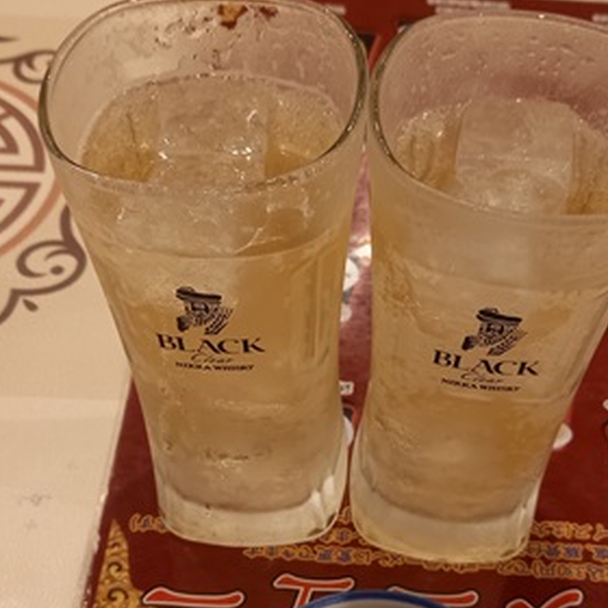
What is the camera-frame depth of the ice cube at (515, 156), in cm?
24.6
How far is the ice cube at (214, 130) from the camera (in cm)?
24.8
